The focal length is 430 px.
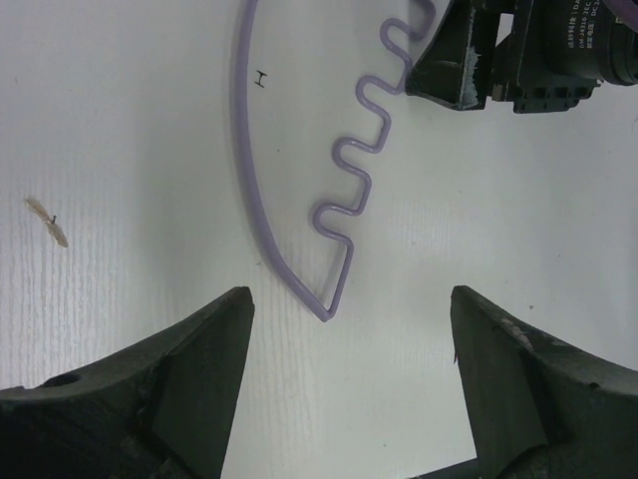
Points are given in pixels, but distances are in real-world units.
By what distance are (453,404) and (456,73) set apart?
0.25 meters

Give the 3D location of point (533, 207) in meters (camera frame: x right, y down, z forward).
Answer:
(0.190, -0.029, 0.366)

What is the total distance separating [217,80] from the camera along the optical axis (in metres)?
0.26

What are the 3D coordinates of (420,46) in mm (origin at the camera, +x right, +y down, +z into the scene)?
(75, -143, 314)

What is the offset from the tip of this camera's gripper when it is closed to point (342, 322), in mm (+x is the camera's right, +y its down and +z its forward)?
(6, 39, 154)

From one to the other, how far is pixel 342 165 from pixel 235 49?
9.7 cm

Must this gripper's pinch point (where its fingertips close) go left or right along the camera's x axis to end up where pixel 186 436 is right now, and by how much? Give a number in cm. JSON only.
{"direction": "left", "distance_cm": 3.9}

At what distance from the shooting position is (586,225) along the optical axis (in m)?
0.39

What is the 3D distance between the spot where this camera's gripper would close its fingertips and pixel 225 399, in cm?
5.3

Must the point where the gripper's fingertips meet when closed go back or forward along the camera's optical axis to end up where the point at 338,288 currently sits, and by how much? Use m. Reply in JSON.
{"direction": "forward", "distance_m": 0.151}

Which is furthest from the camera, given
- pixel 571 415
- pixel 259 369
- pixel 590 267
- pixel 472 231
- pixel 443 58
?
pixel 590 267

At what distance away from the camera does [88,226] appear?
0.24 metres

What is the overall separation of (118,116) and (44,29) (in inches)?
2.04

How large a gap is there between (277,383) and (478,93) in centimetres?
22.1

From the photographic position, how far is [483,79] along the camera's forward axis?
0.783 feet

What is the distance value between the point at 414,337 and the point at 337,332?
2.58 inches

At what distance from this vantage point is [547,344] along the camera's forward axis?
8.8 cm

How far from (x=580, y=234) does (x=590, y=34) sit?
0.835 ft

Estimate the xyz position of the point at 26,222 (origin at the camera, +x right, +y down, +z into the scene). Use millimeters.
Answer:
(-150, -9, 233)

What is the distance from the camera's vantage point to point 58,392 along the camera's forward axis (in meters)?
0.07

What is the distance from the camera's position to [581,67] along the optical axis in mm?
202

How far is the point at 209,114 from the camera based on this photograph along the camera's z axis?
0.863 ft

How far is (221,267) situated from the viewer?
0.887ft

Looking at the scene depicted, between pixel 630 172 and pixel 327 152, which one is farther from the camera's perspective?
pixel 630 172

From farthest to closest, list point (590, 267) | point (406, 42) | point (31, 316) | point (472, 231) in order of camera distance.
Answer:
point (590, 267) → point (472, 231) → point (406, 42) → point (31, 316)

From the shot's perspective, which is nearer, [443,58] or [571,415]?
[571,415]
